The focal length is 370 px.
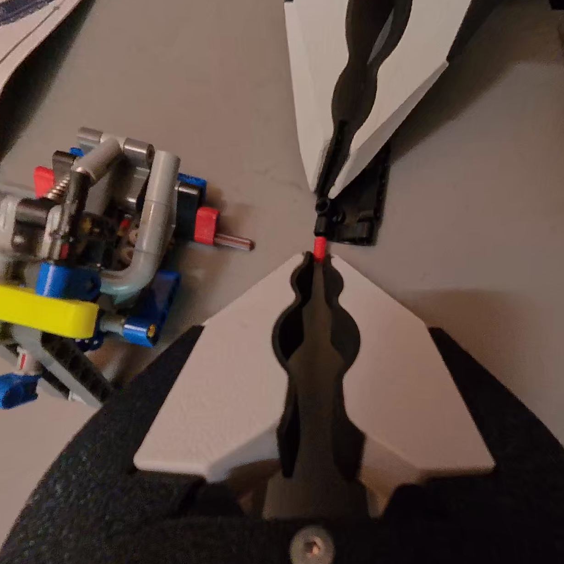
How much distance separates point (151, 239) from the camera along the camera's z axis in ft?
0.403

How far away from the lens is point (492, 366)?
137 millimetres

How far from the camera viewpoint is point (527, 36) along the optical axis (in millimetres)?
184

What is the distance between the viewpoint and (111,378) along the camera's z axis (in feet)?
0.498

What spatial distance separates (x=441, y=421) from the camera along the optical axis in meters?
0.068

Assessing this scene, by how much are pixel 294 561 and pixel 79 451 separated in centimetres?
4.4

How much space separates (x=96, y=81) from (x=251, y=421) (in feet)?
0.655

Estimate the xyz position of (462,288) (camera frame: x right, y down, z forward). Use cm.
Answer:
(7.6, 0.4, 14.8)

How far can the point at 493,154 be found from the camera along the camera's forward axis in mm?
165

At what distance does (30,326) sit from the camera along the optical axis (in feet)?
0.314

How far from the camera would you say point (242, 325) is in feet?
0.322

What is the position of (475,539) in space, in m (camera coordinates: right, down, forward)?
(0.027, 0.036, 0.047)

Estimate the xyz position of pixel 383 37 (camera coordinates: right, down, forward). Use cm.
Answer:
(5.3, -12.2, 18.7)

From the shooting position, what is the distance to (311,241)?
161 mm
